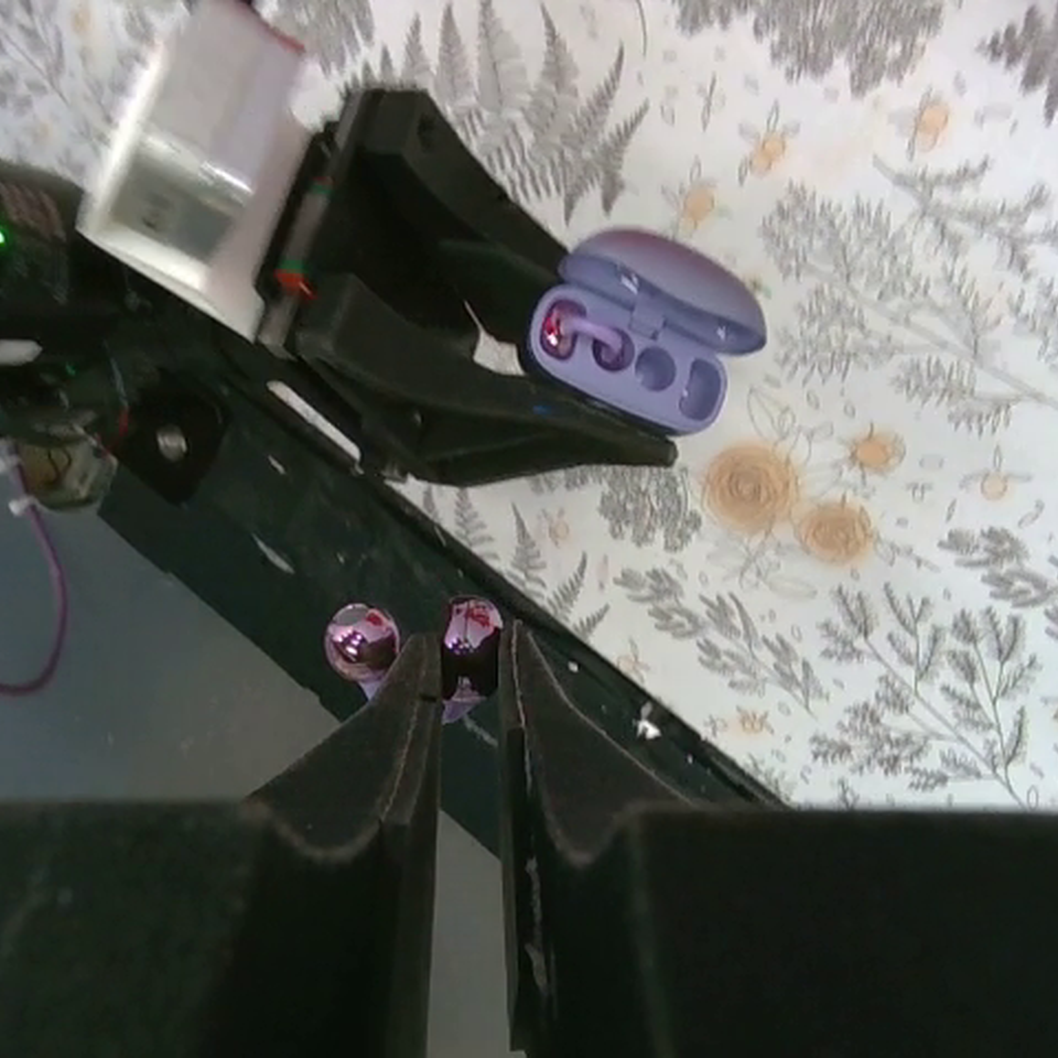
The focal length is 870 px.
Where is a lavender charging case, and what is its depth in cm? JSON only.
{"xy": [684, 314], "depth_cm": 24.0}
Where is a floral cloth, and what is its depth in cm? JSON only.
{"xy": [900, 583], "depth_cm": 37.4}
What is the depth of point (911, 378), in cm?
36.0
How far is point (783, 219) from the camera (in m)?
0.368
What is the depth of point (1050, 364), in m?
0.341
